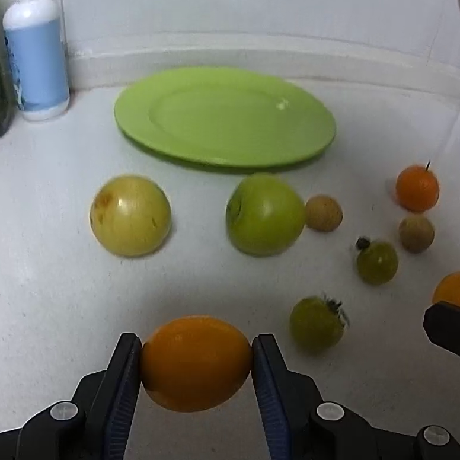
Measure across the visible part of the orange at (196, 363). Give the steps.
Actual size ≈ 3.1 cm
Edges: (196, 315), (196, 412)
Size in pixels = 412 - 315 = 97 px
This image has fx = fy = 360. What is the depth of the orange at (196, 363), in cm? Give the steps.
Depth = focal length · actual size / size in pixels = 360 · 3.1 / 97 = 11.5 cm
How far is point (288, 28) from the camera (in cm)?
42.3
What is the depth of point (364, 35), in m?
0.44
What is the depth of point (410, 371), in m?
0.18
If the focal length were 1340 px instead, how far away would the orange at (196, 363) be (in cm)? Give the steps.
Depth = focal length · actual size / size in pixels = 1340 · 3.1 / 97 = 42.8 cm
